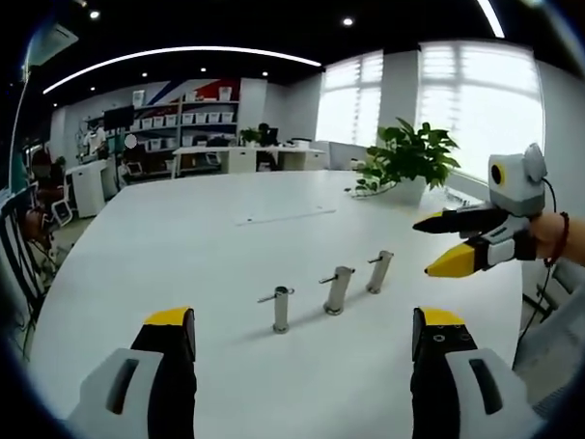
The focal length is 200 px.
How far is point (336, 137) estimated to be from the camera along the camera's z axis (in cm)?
379.0

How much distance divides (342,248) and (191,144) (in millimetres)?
5029

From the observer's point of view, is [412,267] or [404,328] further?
[412,267]

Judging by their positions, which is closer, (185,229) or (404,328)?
(404,328)

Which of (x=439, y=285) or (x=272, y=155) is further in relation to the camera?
(x=272, y=155)

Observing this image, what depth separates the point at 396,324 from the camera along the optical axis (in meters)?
0.217

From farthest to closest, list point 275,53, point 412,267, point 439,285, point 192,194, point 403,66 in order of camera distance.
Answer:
point 275,53
point 403,66
point 192,194
point 412,267
point 439,285

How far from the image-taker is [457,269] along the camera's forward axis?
133mm

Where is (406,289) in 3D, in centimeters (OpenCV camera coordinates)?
(18.5, 11.4, 28.1)

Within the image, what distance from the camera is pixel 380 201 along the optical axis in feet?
2.440

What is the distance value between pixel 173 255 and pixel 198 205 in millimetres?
268

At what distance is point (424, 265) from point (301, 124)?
5.057m

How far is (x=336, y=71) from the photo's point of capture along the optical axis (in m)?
3.481

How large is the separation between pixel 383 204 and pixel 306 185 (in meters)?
0.328

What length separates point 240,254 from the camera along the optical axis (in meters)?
0.353

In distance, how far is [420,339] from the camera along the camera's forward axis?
6.6 centimetres

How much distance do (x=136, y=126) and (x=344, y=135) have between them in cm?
477.3

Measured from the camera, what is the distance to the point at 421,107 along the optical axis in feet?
6.670

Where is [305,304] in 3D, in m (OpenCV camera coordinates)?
(0.017, 0.112, 0.254)

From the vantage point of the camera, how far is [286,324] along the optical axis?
20.8 centimetres

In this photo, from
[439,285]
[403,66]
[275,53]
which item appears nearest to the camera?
[439,285]

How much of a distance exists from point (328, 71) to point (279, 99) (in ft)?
6.029

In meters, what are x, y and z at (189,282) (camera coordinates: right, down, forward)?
(-0.154, 0.093, 0.268)
